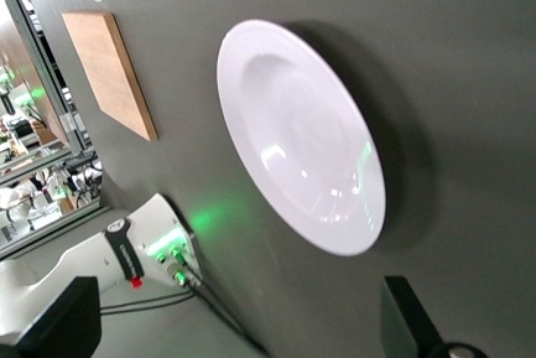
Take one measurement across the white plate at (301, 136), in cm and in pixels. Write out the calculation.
Actual size ≈ 21.1 cm
Edges: (244, 23), (359, 253)
Apparent size = √((359 - 244)² + (253 - 23)²) = 257 px
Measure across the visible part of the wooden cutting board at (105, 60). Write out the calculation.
Actual size ≈ 24.0 cm
Edges: (86, 11), (132, 130)
Apparent size = √((132 - 86)² + (130 - 11)²) = 128 px
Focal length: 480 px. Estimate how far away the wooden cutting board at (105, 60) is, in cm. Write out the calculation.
Depth = focal length × actual size / apparent size = 480 × 24.0 / 128 = 90.0 cm
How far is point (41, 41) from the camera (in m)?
2.018
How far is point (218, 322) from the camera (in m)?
0.975
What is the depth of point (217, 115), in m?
0.611
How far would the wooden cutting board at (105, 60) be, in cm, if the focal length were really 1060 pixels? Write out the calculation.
Depth = focal length × actual size / apparent size = 1060 × 24.0 / 128 = 198.8 cm
